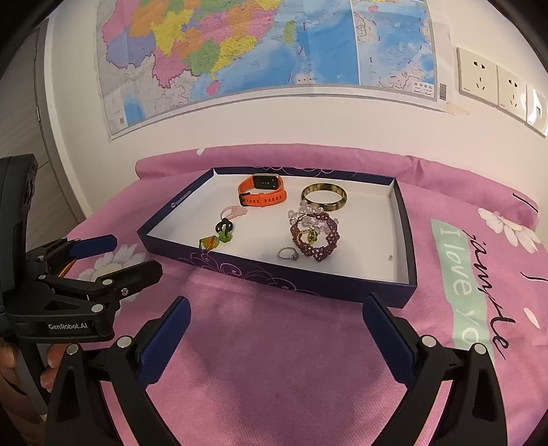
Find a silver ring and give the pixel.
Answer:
[287,254]

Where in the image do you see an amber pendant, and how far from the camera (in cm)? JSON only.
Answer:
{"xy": [209, 242], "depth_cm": 22.6}

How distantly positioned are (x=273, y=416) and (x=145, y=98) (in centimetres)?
65.6

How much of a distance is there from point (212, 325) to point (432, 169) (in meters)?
0.382

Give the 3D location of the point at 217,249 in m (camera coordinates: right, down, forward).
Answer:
(-0.063, 0.028, 0.227)

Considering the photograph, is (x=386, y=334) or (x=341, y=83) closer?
(x=386, y=334)

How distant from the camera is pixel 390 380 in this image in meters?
0.097

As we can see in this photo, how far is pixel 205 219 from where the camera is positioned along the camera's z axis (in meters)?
0.278

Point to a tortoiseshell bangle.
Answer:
(324, 197)

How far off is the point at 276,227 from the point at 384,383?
192 millimetres

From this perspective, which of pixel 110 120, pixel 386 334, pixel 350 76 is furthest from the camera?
pixel 110 120

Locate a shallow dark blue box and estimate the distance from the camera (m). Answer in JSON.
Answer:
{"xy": [274, 276], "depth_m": 0.169}

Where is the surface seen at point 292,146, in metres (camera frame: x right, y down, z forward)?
(0.033, -0.139, 0.370)

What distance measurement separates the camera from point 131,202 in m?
0.375

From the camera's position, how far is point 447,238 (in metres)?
0.187

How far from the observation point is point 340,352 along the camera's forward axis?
0.407ft

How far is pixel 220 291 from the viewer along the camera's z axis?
0.183 m

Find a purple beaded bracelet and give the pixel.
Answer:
(316, 238)

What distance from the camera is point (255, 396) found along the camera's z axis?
10.4 cm

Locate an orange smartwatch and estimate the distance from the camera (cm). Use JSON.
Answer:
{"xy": [262, 194], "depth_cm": 27.4}

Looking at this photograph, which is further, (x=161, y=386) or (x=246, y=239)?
(x=246, y=239)

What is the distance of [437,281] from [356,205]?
141 millimetres

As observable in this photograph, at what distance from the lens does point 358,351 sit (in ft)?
0.400
